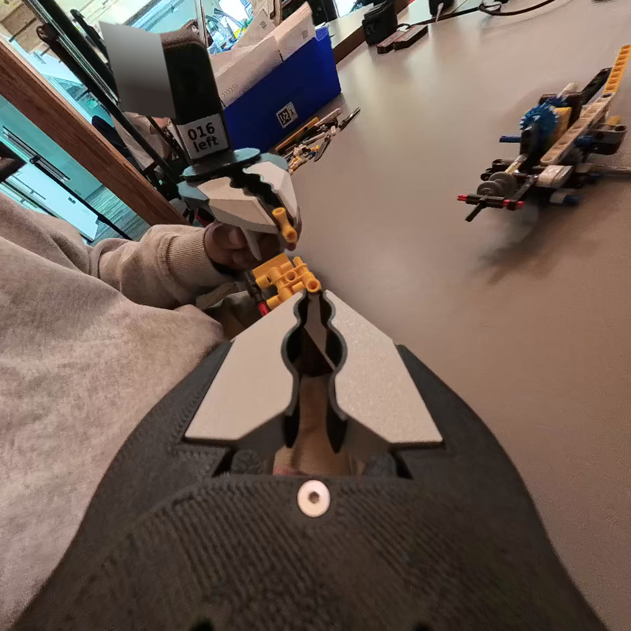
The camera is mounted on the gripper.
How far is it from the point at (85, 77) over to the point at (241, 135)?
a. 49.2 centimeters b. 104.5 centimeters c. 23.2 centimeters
a.
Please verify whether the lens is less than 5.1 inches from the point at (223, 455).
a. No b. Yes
b.
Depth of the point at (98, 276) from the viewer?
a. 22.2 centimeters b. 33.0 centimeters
b.
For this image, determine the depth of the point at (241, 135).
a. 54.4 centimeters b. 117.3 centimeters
a.
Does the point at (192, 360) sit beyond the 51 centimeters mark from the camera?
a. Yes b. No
b.
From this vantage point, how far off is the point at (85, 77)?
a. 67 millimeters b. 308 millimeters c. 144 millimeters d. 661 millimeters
d.
